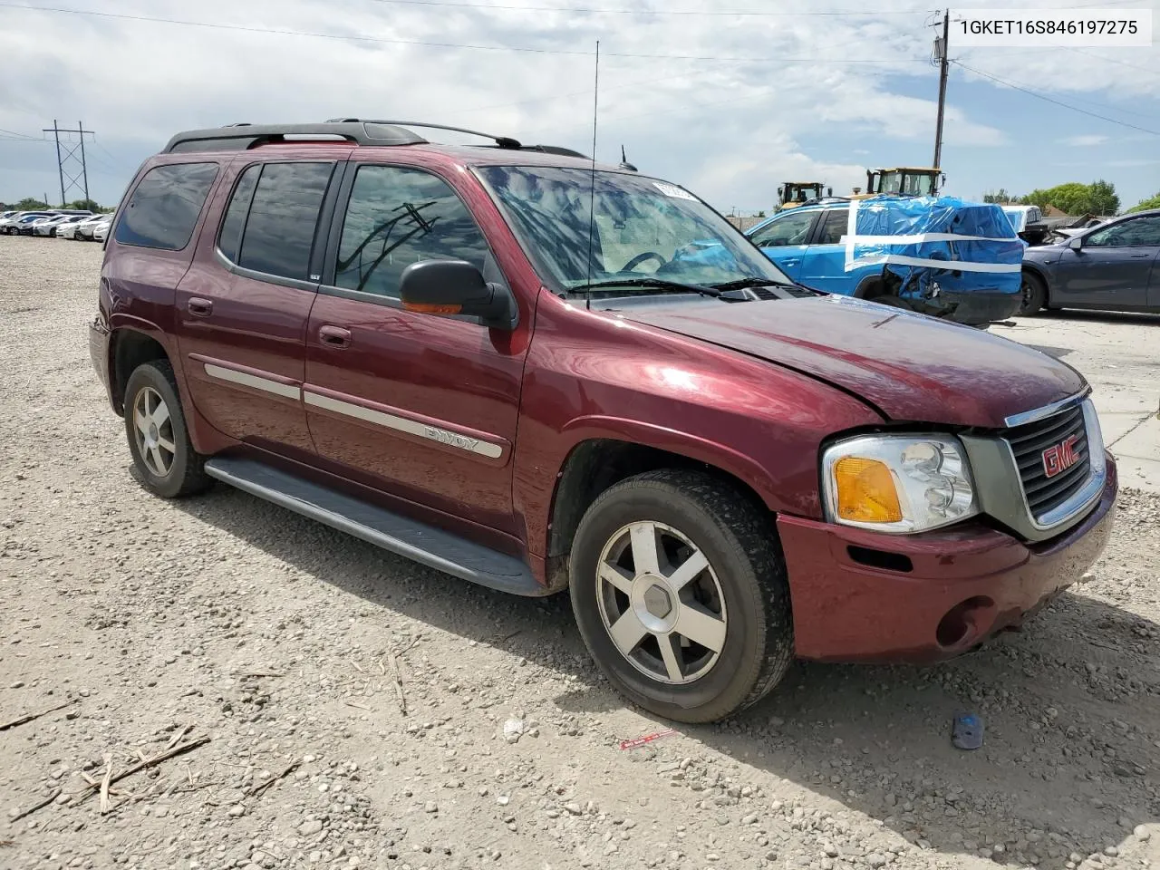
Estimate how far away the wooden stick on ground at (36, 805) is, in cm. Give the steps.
Edges: (11, 822), (61, 790)
True span ≈ 16.4 cm
Apparent span = √((61 - 11)² + (822 - 790)²) = 59 px
Focal length ≈ 890 px
Distance = focal length × true span / apparent span = 890 × 16.4 / 59 = 247.4 cm
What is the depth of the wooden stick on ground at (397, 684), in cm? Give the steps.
Edges: (392, 652), (403, 715)
True span ≈ 22.5 cm
Apparent span = √((403 - 392)² + (715 - 652)²) = 64 px
Distance = focal length × true span / apparent span = 890 × 22.5 / 64 = 312.9 cm
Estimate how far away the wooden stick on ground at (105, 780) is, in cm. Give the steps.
Edges: (107, 754), (104, 814)
True span ≈ 17.0 cm
Apparent span = √((107 - 104)² + (814 - 754)²) = 60 px
Distance = focal length × true span / apparent span = 890 × 17.0 / 60 = 252.2 cm
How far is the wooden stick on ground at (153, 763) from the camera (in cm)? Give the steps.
Edges: (81, 796), (210, 737)
True span ≈ 42.0 cm
Apparent span = √((210 - 81)² + (796 - 737)²) = 142 px
Distance = focal length × true span / apparent span = 890 × 42.0 / 142 = 263.2 cm
